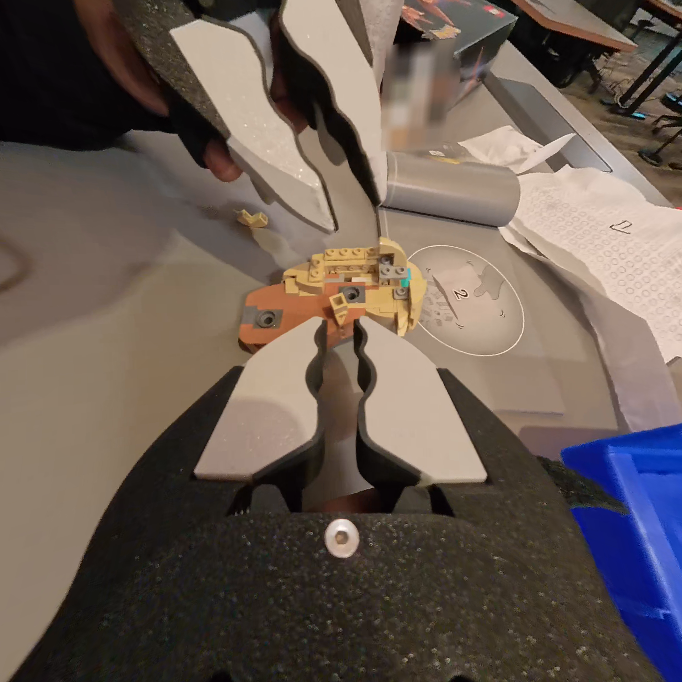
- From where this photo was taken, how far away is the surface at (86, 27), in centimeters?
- Roughly 14.7 cm.
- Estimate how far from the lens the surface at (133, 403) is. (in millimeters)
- It's about 149 mm away.
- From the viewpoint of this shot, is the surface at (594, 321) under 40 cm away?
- yes
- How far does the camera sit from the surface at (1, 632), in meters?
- About 0.104 m from the camera.
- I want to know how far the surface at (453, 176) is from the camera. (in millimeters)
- 250 mm.
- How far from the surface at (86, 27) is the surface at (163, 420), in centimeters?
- Approximately 20.6 cm.
